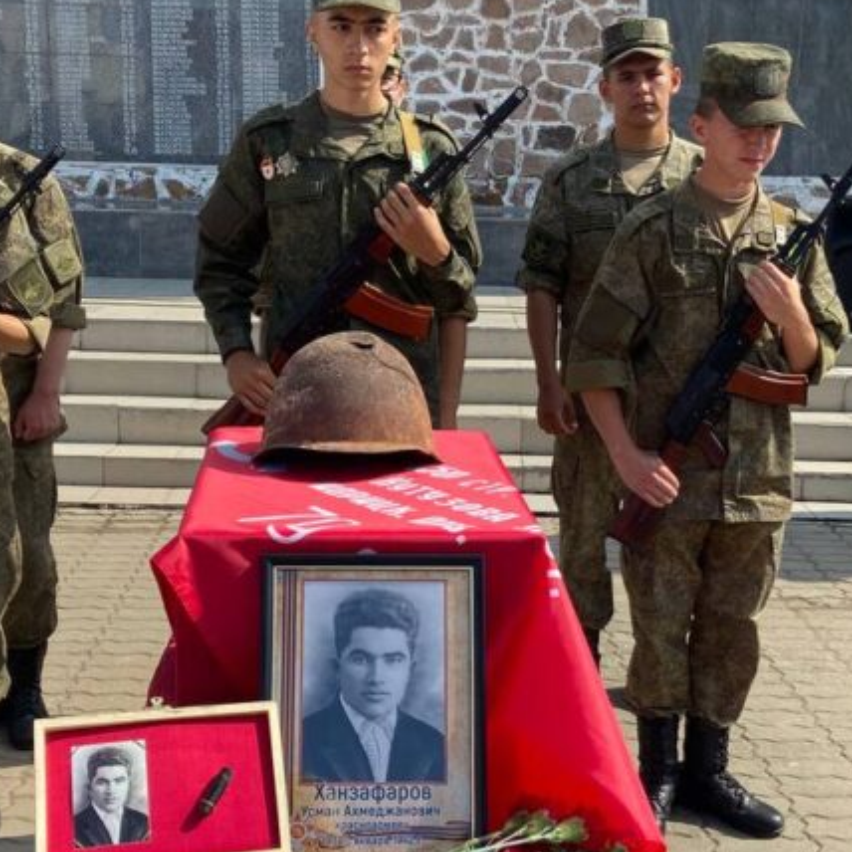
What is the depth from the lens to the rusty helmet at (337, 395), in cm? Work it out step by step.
Opposite edges: (264, 415), (431, 415)
Physical size across the view ≈ 27.3 cm
Apparent size = 431 - 264 = 167 px
Focal length ≈ 1460 px
Depth = focal length × physical size / apparent size = 1460 × 27.3 / 167 = 238.7 cm
